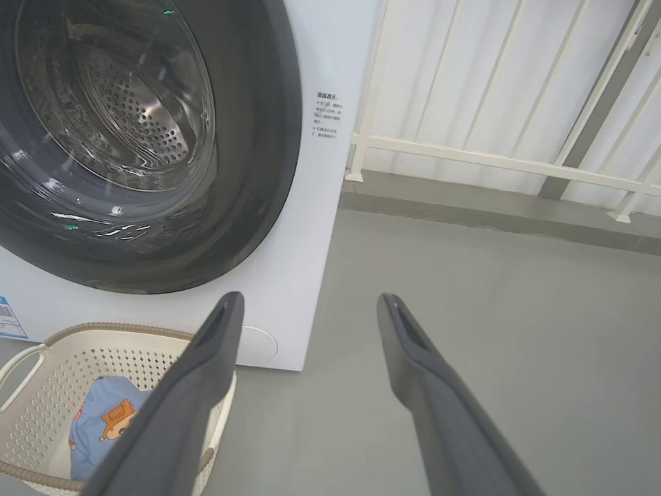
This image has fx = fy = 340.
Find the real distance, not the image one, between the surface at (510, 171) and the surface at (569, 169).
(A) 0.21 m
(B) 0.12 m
A

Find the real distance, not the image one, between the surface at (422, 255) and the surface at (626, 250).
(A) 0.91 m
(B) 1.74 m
A

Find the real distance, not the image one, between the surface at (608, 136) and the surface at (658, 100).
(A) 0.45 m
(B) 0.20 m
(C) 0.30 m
B

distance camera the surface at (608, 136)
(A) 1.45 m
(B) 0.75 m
A

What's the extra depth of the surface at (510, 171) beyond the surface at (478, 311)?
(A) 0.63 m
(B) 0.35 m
A

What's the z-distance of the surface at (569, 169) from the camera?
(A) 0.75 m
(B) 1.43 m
B

